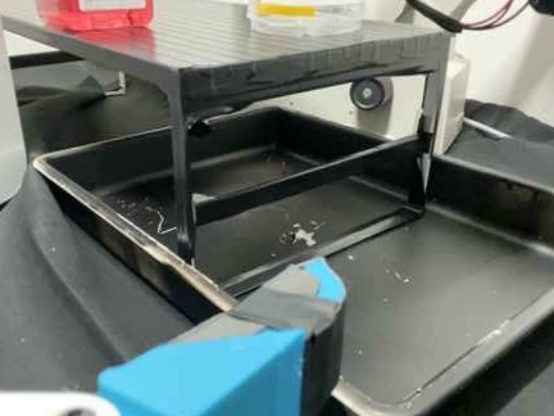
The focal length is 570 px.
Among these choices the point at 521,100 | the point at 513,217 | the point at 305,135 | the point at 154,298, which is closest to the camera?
the point at 154,298

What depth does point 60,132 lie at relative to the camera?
0.678m

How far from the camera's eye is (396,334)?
353mm

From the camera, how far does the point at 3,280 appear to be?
0.387m

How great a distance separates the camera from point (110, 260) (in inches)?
16.37

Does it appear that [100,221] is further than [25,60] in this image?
No

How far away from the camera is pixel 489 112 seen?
763 millimetres

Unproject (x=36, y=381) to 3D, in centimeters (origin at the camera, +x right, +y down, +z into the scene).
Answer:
(-12.8, 9.3, 30.1)

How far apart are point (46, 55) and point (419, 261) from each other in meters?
0.657

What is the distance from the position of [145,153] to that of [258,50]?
9.47 inches

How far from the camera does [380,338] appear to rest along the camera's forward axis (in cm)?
34.8

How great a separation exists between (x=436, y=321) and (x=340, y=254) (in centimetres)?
9.4

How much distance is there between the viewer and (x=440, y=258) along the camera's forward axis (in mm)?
437

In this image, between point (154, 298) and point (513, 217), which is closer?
point (154, 298)

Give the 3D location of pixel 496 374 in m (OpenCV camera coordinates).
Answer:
(0.120, 0.091, 0.322)

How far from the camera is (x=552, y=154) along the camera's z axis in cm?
63.0

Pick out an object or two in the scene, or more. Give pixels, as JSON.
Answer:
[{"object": "clear lid", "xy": [302, 0]}]

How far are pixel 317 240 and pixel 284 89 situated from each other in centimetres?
15.2
